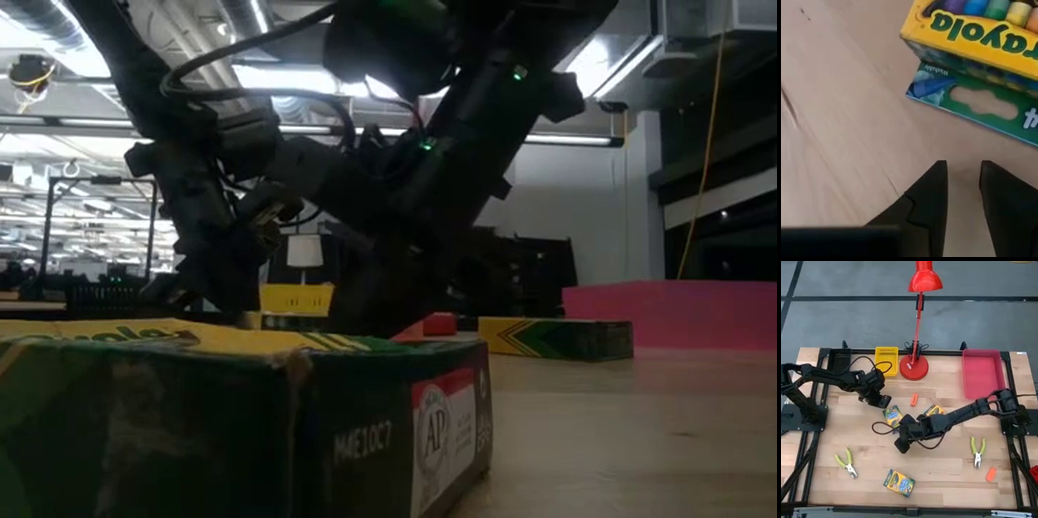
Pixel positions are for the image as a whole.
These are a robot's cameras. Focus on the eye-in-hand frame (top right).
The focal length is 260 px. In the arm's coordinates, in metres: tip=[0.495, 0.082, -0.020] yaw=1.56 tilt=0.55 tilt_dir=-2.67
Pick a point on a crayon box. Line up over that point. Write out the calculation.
Crayon box: pixel (1008, 42)
Spot straight below the gripper: (968, 172)
Offset right in the image ~ 0.019 m
Offset up in the image ~ 0.039 m
Image right, in the arm's axes = (cos(yaw), sin(yaw)) = (cos(1.56), sin(1.56)) = (0.011, 1.000)
Image up, in the arm's axes = (-sin(yaw), cos(yaw)) = (-1.000, 0.011)
Move = offset right * image right + offset up * image up = 0.019 * (0.011, 1.000) + 0.039 * (-1.000, 0.011) = (-0.039, 0.019) m
New position = tip + move = (0.495, 0.082) + (-0.039, 0.019) = (0.456, 0.101) m
Distance to move = sqrt((-0.039)**2 + 0.019**2) = 0.043 m
Lined up before the move (within 0.02 m)? 0.043 >= 0.02, so no
